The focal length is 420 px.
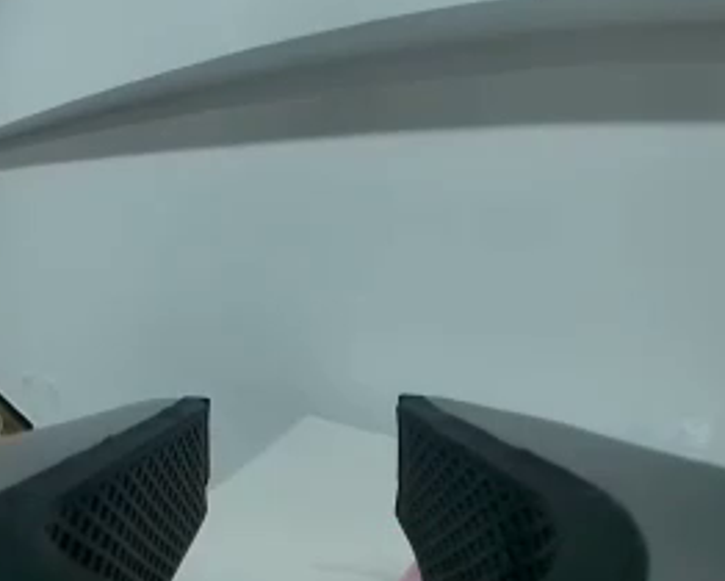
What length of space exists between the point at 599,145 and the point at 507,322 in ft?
1.083

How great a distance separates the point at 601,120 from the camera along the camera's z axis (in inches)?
23.98

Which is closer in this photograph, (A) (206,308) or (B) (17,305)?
(A) (206,308)

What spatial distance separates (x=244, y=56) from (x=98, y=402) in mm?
1287

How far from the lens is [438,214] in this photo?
2.452ft

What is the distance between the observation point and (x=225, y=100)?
90.0cm

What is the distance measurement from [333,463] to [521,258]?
46.7cm

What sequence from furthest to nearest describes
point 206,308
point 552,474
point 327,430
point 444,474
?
point 206,308 → point 327,430 → point 444,474 → point 552,474

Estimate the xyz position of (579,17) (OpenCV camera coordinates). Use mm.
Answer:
(356, -403, 537)

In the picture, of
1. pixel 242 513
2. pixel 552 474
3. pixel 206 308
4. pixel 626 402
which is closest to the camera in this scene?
pixel 552 474

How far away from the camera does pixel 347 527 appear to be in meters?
0.571

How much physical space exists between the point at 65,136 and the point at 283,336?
1162 mm

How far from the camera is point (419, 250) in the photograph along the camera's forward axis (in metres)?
0.772

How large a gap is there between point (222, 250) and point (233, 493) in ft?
1.852

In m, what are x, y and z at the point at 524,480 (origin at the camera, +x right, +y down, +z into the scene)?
(0.031, 0.037, 0.079)

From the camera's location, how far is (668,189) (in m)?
0.588

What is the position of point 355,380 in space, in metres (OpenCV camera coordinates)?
(-0.013, 0.184, 0.870)

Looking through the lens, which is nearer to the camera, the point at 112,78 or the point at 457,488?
the point at 457,488

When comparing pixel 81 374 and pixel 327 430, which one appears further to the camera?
pixel 81 374

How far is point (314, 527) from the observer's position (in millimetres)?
565

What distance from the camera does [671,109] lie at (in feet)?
1.841

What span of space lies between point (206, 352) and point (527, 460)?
1.062m

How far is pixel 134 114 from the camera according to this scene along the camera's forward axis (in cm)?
105.1
